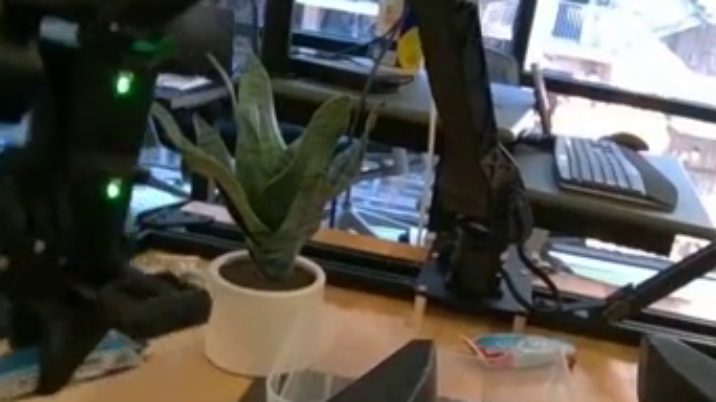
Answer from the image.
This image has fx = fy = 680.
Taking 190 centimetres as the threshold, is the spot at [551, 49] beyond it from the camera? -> yes
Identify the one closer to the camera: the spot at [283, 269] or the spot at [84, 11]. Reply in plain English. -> Comparing how far the spot at [283, 269] and the spot at [84, 11] are from the camera, the nearer is the spot at [84, 11].
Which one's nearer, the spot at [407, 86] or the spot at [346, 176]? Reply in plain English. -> Looking at the spot at [407, 86] and the spot at [346, 176], the camera sits closer to the spot at [346, 176].
